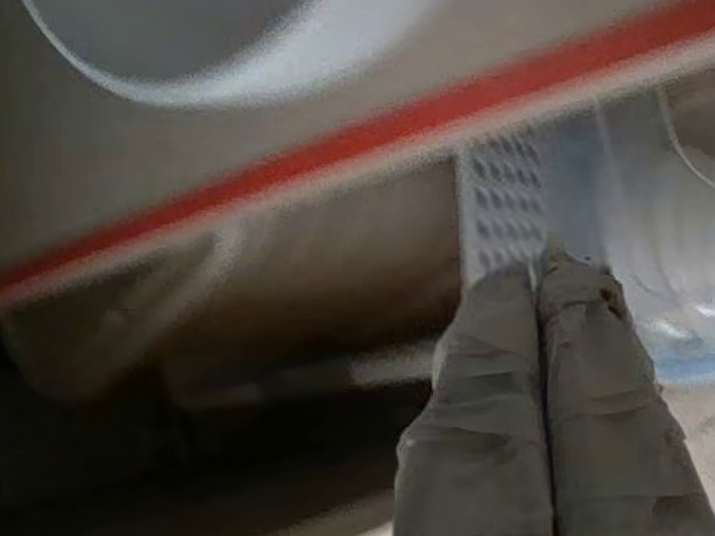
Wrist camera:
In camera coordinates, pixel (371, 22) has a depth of 160mm.
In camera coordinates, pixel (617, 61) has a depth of 171mm.
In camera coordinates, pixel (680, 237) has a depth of 364mm.
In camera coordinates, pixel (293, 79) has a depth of 168mm.
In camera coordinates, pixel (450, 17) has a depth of 196mm.
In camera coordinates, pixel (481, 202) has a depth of 467mm.
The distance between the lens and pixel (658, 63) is 168mm.
